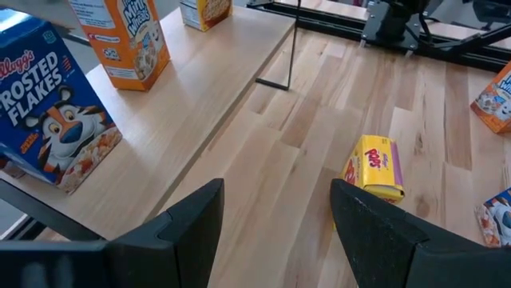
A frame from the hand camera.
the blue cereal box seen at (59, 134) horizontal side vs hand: left
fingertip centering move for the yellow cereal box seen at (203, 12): left by 8.9 cm and up by 10.9 cm
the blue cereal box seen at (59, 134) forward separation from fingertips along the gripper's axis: 9.1 cm
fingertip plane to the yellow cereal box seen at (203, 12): 31.4 cm
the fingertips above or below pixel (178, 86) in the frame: below
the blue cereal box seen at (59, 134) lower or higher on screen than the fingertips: higher
